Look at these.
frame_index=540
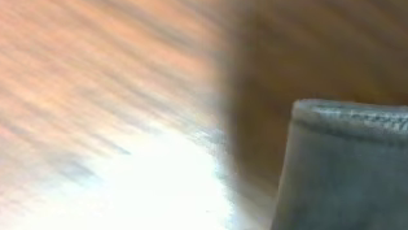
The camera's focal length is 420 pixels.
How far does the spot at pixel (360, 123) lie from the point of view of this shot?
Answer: 13.3 cm
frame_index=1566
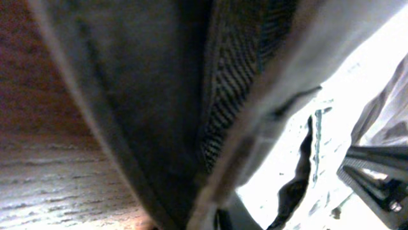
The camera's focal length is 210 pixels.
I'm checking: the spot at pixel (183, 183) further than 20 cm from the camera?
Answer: nope
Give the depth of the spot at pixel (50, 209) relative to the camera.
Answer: 6.1 cm
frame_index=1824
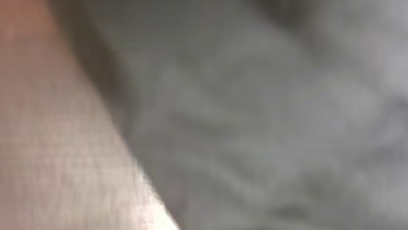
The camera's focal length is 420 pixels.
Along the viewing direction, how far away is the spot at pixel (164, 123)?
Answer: 17.1 cm
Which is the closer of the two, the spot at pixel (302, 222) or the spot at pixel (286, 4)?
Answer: the spot at pixel (286, 4)
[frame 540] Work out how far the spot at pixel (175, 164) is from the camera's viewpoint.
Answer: 14.5 cm
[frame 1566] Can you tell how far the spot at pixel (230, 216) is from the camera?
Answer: 6.0 cm
